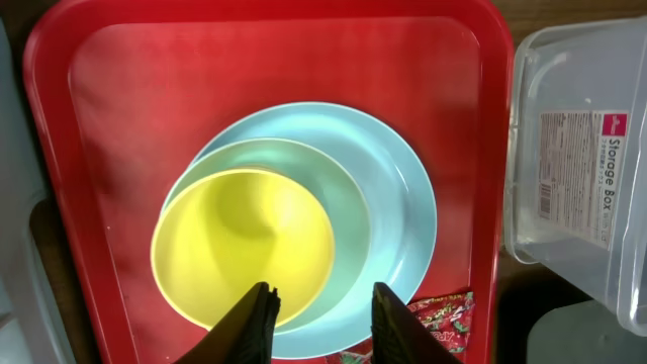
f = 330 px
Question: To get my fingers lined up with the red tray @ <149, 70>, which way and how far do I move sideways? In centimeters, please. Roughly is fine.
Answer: Estimate: 10 cm to the left.

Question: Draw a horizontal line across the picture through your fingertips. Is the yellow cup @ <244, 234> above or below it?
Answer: The yellow cup @ <244, 234> appears above the fingertips in the picture.

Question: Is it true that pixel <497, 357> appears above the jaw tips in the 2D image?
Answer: No.

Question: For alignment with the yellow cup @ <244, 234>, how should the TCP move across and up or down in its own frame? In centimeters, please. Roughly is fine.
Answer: It's 5 cm to the left and 6 cm down.

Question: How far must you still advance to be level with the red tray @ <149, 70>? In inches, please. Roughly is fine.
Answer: About 5 in.

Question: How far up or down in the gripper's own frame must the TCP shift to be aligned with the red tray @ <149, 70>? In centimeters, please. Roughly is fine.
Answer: The up/down move of the end effector in its own frame that lines it up with the red tray @ <149, 70> is 5 cm up.

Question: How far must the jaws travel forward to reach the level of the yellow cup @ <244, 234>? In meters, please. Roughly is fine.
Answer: About 0.11 m.

